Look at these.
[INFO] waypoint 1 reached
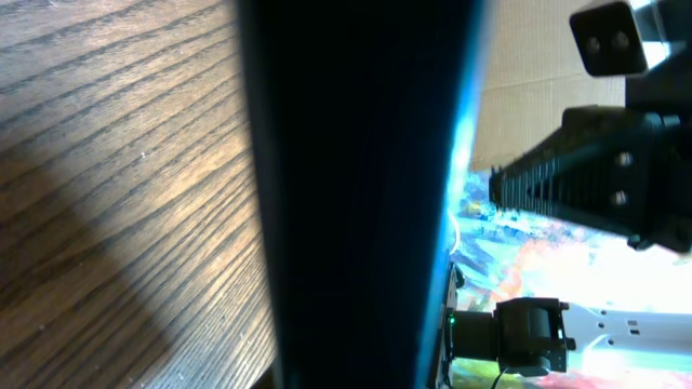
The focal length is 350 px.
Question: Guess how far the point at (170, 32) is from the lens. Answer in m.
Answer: 0.145

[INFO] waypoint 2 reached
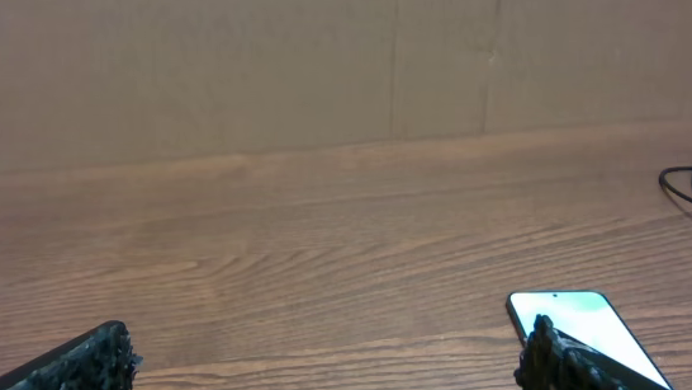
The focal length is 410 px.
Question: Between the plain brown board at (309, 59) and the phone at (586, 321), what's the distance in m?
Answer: 0.444

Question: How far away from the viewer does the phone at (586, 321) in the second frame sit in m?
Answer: 0.304

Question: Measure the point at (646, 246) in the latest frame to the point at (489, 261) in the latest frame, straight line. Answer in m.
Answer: 0.155

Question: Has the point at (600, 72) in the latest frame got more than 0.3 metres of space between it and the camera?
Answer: yes

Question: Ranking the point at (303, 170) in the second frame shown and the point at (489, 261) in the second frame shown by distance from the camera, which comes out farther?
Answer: point at (303, 170) in the second frame shown

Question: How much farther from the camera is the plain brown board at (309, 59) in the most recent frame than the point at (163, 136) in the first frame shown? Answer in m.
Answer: 0.426

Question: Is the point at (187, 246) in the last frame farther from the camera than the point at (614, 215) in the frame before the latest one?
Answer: yes

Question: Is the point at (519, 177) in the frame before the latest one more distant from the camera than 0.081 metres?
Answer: yes

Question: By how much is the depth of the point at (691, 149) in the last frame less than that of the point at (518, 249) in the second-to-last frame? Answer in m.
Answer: 0.481

